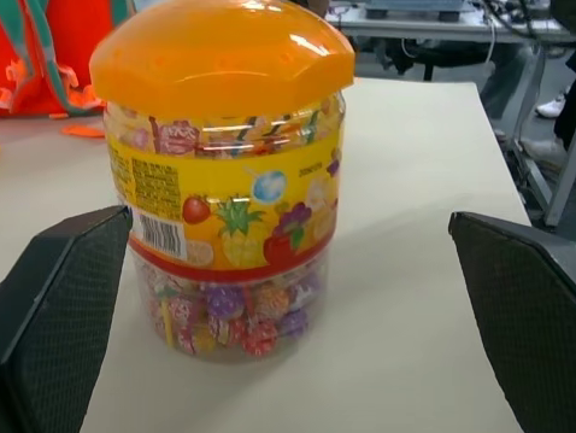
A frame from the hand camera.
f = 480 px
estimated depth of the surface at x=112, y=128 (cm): 22.1
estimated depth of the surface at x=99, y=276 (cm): 8.2
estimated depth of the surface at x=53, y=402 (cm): 6.4
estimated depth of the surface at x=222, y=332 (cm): 25.6
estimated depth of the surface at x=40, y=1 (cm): 52.0
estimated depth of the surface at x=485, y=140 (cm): 55.1
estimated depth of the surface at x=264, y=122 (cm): 20.4
